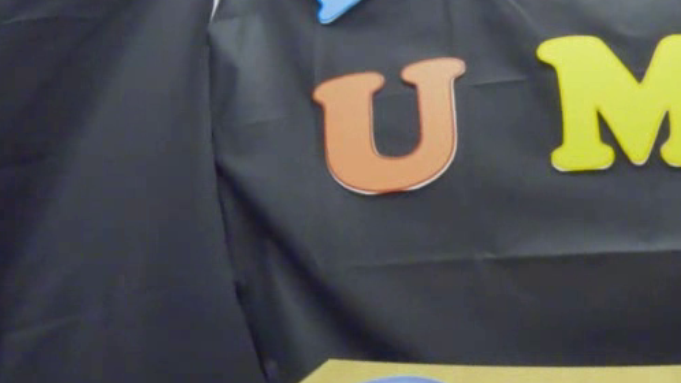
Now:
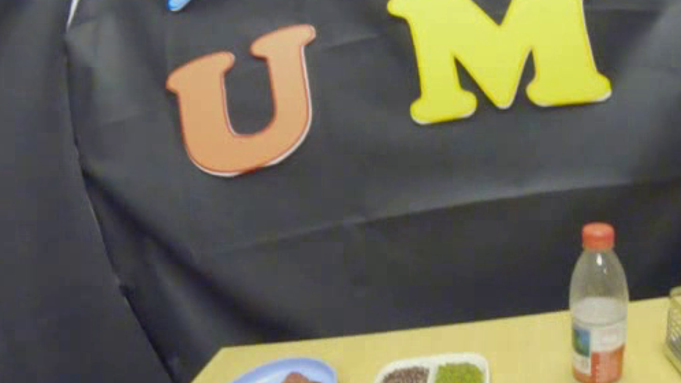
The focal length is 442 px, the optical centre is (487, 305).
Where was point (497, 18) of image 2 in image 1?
[638, 76]
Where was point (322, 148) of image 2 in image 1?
[462, 180]
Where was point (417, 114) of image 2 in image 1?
[558, 161]
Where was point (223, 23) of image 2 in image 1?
[375, 44]
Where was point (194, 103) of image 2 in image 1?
[340, 117]
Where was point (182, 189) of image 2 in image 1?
[317, 199]
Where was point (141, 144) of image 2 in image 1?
[278, 148]
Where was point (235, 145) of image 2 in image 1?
[377, 165]
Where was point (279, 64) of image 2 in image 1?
[428, 93]
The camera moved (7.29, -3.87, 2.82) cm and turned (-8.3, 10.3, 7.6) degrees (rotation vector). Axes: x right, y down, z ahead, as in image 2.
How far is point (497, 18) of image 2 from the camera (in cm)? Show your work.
In image 1: (638, 76)
Lens distortion: too large to triangulate
Depth ≈ 60.1 cm
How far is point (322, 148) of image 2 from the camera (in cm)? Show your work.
In image 1: (462, 180)
Lens distortion: too large to triangulate
Depth ≈ 69.2 cm
